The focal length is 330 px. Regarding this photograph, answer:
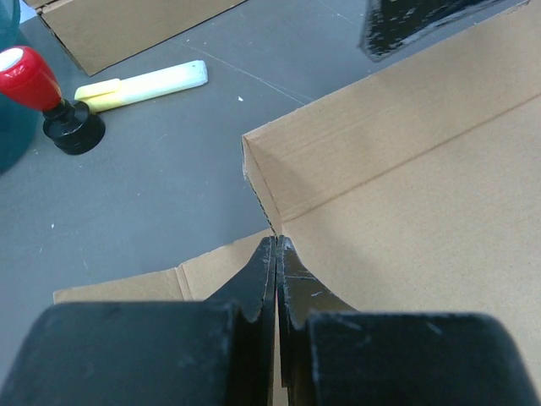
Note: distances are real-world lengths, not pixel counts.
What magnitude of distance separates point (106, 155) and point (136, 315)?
26.3cm

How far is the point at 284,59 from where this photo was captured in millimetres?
275

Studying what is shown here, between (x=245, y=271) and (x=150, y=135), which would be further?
(x=150, y=135)

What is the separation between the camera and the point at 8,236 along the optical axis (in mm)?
240

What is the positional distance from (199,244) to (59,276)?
0.10 m

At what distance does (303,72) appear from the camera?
26.3 cm

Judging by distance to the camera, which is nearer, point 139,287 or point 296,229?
point 139,287

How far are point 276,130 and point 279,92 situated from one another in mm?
93

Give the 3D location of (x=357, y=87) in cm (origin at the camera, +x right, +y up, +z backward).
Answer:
(4.4, 6.2, -17.6)

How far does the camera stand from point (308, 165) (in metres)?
0.19

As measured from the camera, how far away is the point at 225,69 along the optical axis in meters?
0.28

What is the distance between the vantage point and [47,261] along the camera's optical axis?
22.3 cm

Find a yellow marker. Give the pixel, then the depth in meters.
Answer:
(144, 85), 0.276 meters

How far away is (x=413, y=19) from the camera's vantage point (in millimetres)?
122

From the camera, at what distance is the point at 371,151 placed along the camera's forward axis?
19.4cm

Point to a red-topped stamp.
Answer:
(51, 93)

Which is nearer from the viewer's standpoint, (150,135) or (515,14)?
(515,14)

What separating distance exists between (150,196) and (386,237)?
0.525 feet

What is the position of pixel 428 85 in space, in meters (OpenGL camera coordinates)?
(0.086, 0.066, -0.185)
